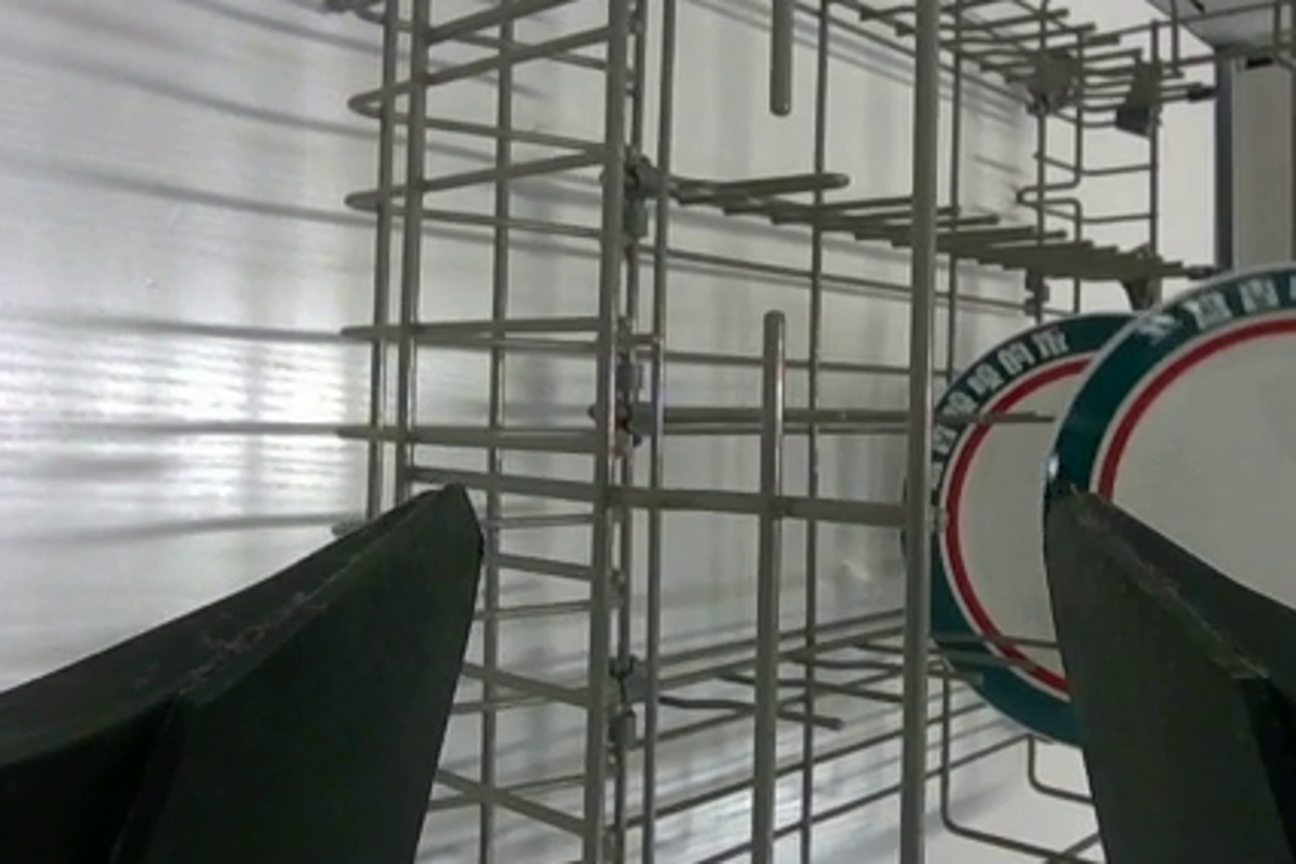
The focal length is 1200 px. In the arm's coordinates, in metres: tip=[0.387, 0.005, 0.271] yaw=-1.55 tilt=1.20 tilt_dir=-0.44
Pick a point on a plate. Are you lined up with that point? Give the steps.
Plate: pixel (1288, 409)
Going straight down, the gripper lands at: (48, 510)
Gap right in the image ≈ 0.346 m
Gap up in the image ≈ 0.034 m
Image right, in the arm's axes = (cos(yaw), sin(yaw)) = (cos(-1.55), sin(-1.55)) = (0.021, -1.000)
Image up, in the arm's axes = (-sin(yaw), cos(yaw)) = (1.000, 0.021)
Move = gap right × image right + gap up × image up = 0.346 × (0.021, -1.000) + 0.034 × (1.000, 0.021) = (0.041, -0.345) m
Goal = tip + move = (0.387, 0.005) + (0.041, -0.345) = (0.428, -0.340) m
Length of the move = √(0.041² + (-0.345)²) = 0.347 m
Lined up (within 0.02 m)? 0.347 ≥ 0.02, so no
